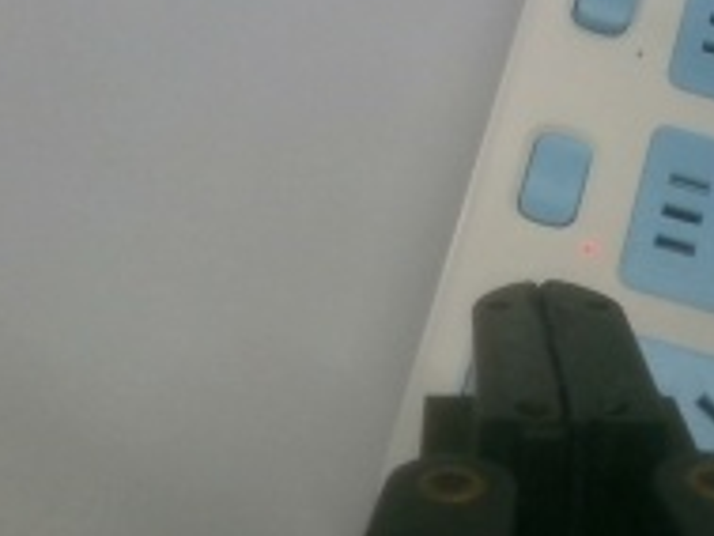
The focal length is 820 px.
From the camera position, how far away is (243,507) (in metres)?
0.175

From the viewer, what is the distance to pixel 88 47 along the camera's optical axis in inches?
8.03

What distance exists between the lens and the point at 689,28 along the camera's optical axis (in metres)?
0.158

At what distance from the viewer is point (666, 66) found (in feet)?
0.517

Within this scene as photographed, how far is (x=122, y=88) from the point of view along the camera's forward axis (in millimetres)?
201

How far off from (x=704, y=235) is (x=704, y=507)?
0.095 metres

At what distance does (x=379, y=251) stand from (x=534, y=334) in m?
0.093

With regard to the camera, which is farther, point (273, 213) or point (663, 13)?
point (273, 213)

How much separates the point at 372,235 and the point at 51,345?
0.073 meters

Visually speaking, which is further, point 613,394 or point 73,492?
point 73,492

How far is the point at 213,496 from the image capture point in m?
0.177

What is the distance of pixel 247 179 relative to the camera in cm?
19.2

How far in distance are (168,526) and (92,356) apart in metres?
0.040

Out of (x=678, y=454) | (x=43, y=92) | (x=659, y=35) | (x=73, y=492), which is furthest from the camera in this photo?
(x=43, y=92)

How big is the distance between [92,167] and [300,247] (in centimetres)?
5.1

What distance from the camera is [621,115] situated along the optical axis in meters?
0.156

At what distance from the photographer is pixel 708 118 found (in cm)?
15.4

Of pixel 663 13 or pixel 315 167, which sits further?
pixel 315 167

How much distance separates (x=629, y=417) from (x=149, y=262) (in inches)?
5.32

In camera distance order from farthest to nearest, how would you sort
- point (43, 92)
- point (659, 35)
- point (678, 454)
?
1. point (43, 92)
2. point (659, 35)
3. point (678, 454)

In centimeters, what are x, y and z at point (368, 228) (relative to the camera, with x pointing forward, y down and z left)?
(18.7, -0.9, -0.3)

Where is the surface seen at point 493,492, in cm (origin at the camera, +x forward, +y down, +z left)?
(6.9, 1.9, -1.2)

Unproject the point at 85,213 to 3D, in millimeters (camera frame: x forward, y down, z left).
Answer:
(194, -12, 60)
